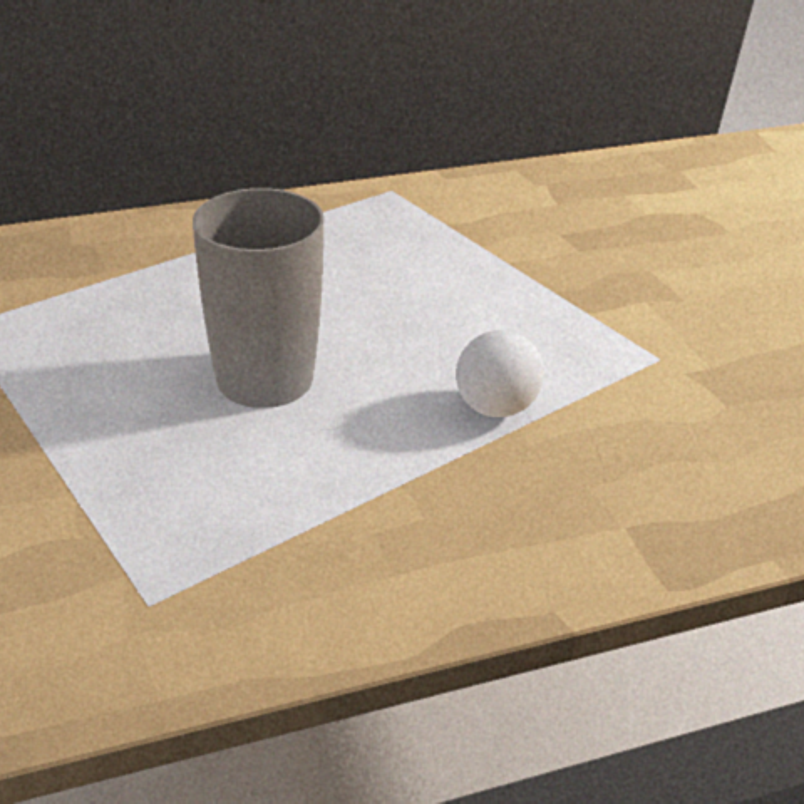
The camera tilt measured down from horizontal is 39°.
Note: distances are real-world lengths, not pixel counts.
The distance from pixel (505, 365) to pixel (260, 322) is 18 centimetres.
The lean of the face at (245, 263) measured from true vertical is 0°.
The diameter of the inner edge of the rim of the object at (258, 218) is 9 centimetres.
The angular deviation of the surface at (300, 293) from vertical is 2°.
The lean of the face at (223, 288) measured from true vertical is 1°.
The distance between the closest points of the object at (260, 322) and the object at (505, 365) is 11 centimetres.
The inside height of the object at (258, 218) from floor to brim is 14 centimetres.
